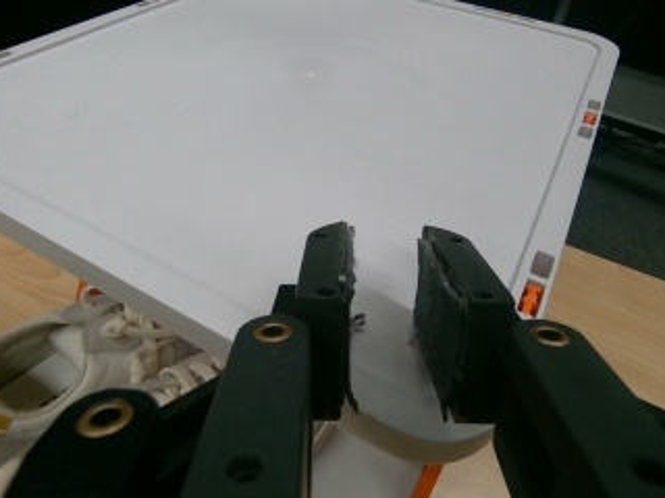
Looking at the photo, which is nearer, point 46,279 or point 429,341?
point 429,341

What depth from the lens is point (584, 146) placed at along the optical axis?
0.180m

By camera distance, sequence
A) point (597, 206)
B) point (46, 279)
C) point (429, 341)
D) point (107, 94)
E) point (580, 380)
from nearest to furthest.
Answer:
point (580, 380) < point (429, 341) < point (107, 94) < point (46, 279) < point (597, 206)

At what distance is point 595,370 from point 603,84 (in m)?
0.212

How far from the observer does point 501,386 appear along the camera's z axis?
2.91 inches

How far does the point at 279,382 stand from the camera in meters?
0.059

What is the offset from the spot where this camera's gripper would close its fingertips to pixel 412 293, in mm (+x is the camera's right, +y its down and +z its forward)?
(8, 5, 2)

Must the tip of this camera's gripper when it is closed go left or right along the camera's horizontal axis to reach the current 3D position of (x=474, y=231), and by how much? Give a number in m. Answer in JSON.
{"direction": "right", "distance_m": 0.034}

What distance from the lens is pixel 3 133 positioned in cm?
16.8

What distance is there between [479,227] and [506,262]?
0.055 feet

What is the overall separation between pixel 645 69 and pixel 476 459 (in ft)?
5.259

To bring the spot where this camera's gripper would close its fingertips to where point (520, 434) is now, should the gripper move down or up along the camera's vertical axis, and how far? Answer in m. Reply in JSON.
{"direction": "down", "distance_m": 0.022}

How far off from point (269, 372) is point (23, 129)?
163mm

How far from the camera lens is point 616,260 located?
1.207 m

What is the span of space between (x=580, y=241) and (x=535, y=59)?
3.865ft

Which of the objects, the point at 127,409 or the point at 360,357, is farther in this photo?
the point at 360,357

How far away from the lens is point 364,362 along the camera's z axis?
9.6 centimetres

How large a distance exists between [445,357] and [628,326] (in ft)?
1.012

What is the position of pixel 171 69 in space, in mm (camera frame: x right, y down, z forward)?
(-74, -83, 211)

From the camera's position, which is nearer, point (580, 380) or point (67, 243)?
point (580, 380)

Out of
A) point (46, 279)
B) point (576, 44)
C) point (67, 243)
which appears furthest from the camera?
point (46, 279)

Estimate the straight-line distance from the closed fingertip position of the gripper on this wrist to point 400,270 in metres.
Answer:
0.011

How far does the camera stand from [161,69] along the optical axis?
21.2cm

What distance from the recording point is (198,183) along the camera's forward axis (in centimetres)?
15.6

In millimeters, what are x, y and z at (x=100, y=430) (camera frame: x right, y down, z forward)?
(-28, 22, 55)

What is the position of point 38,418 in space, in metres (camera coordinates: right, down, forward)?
(-0.127, 0.074, 0.199)

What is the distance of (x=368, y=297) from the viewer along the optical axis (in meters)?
0.111
